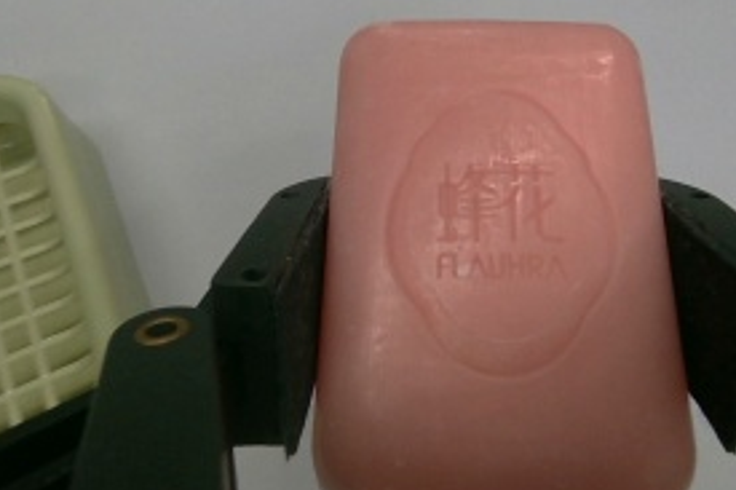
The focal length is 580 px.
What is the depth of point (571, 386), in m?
0.07
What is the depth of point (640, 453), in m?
0.07
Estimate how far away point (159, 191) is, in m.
0.20
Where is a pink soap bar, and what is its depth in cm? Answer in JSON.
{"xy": [501, 389], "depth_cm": 7.0}
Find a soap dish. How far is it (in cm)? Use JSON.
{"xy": [1, 285], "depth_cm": 16.6}
